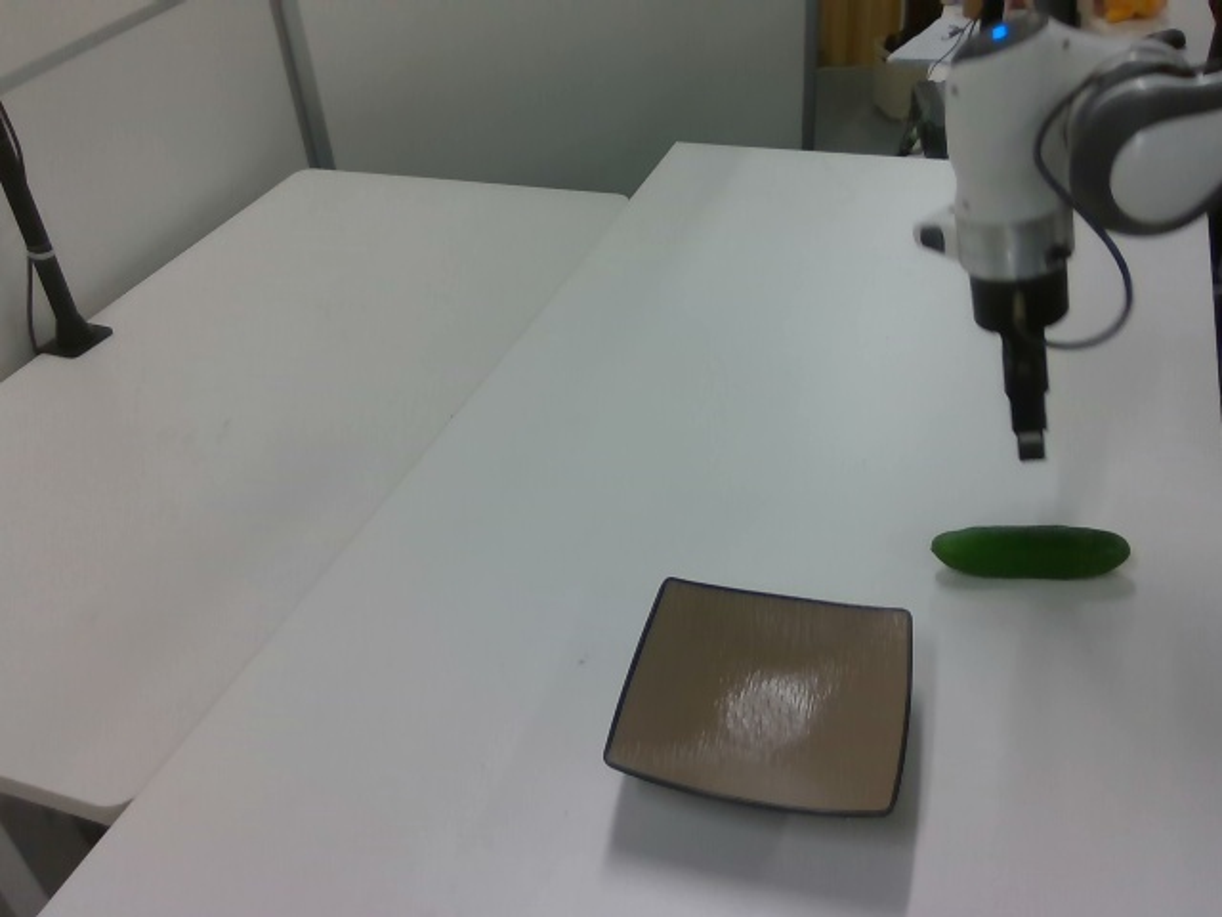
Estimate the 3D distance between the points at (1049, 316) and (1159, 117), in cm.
21.3
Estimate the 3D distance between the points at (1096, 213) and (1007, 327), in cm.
16.0
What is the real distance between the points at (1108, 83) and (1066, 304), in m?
0.194
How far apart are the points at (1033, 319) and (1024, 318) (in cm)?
0.8
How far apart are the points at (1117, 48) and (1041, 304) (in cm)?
19.6
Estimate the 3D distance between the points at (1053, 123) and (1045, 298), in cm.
14.2
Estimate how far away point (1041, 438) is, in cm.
98.2
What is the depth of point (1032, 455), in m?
0.986
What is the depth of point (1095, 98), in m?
0.807
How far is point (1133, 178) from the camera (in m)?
0.763
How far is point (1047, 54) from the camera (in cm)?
82.8
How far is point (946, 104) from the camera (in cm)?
87.5
